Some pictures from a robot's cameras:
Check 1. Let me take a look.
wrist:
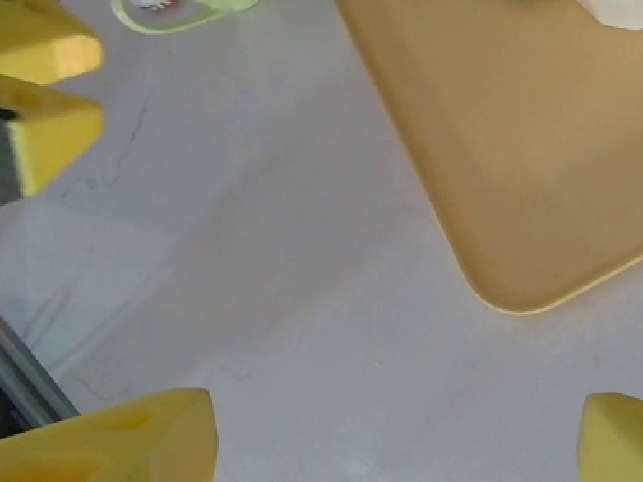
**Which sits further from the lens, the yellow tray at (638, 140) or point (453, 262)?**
Point (453, 262)

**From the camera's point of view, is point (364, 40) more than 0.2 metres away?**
Yes

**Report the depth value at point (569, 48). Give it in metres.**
About 0.324 metres

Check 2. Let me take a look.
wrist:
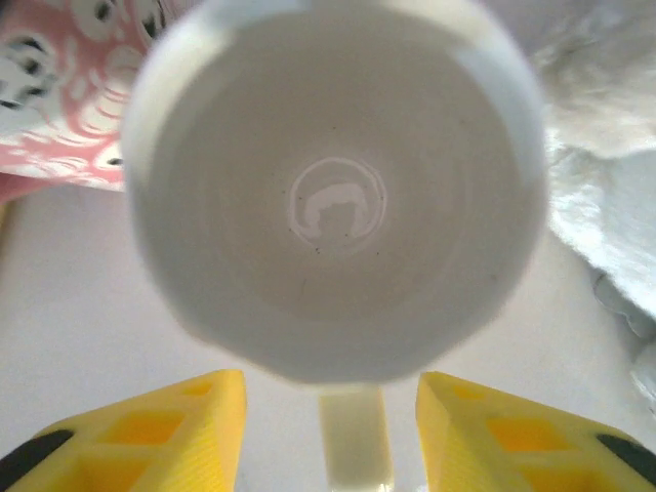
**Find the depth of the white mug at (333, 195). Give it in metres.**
About 0.137 metres

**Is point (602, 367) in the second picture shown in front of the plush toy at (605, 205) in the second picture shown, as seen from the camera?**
No

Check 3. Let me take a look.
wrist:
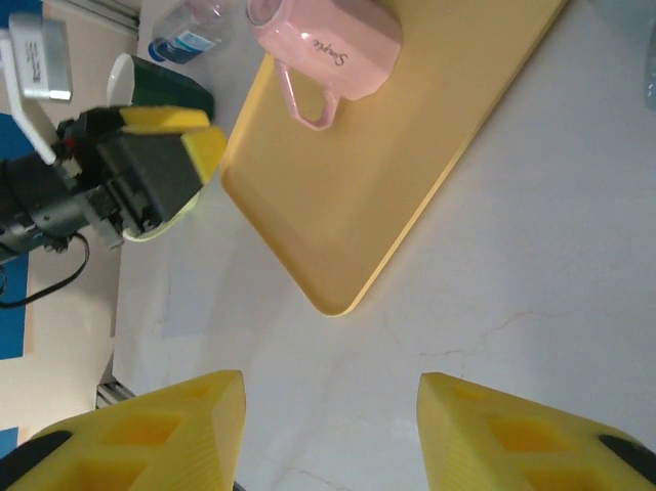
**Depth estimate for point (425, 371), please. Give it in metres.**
About 0.313 metres

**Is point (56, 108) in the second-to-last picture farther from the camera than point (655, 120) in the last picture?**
No

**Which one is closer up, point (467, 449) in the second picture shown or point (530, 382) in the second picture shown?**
Point (467, 449) in the second picture shown

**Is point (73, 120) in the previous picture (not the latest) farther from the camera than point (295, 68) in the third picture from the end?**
No

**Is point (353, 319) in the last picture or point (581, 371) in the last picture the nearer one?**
Point (581, 371) in the last picture

